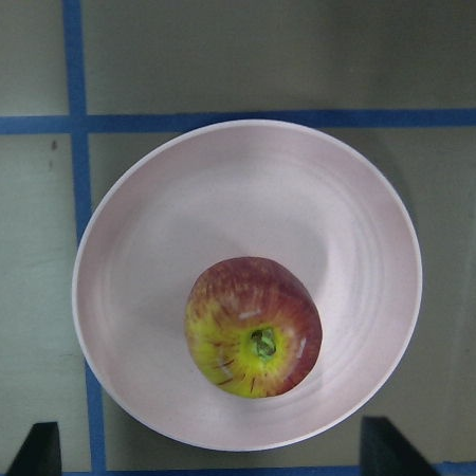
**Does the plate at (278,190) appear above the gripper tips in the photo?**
Yes

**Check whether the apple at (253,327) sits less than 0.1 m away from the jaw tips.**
Yes

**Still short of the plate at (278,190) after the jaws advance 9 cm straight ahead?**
Yes

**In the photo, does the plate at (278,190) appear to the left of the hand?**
No

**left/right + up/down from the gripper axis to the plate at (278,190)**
0.052 m to the right, 0.082 m up

